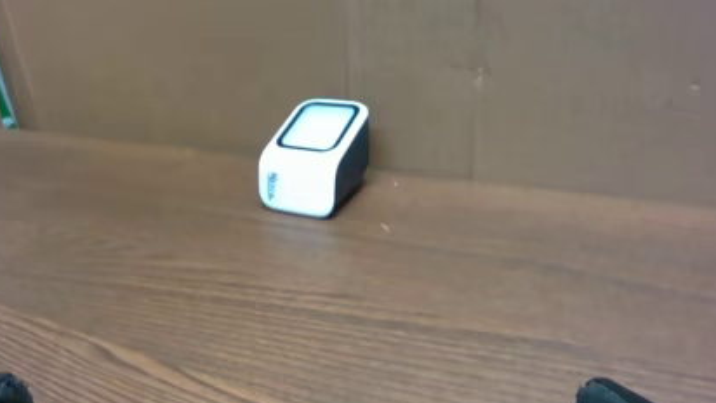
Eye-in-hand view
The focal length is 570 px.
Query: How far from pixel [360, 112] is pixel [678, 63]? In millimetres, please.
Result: 297 millimetres
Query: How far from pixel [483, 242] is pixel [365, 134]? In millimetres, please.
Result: 177 millimetres
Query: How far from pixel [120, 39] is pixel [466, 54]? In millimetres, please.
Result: 504 millimetres
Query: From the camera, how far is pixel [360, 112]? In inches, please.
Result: 24.0 inches
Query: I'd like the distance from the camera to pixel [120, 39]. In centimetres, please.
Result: 79.2 centimetres
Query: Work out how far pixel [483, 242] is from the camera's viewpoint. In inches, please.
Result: 20.4 inches
